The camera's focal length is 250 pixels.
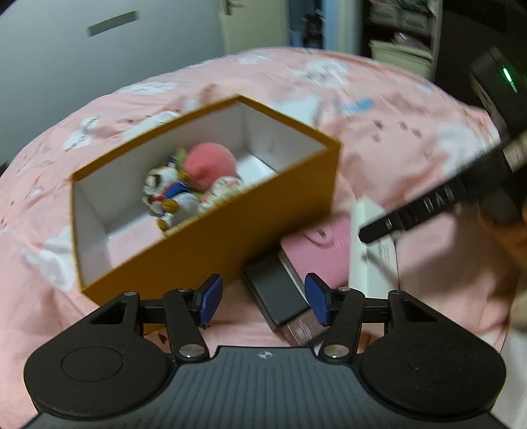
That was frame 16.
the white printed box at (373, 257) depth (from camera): 22.0 centimetres
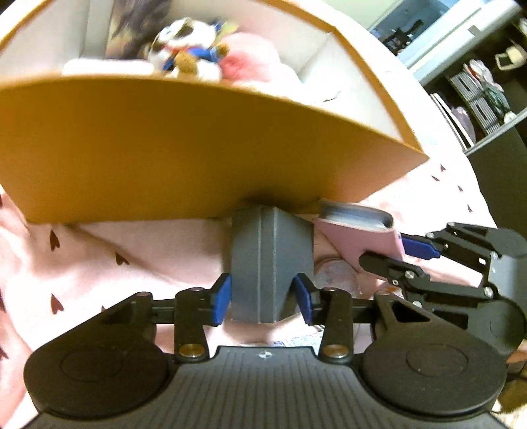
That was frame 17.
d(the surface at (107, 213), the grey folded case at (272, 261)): 11.2 centimetres
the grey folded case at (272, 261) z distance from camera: 13.9 centimetres
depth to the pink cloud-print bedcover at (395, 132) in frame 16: 30.8 centimetres
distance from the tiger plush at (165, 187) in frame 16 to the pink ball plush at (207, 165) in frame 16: 7.1 centimetres
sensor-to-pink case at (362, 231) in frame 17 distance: 16.7 centimetres
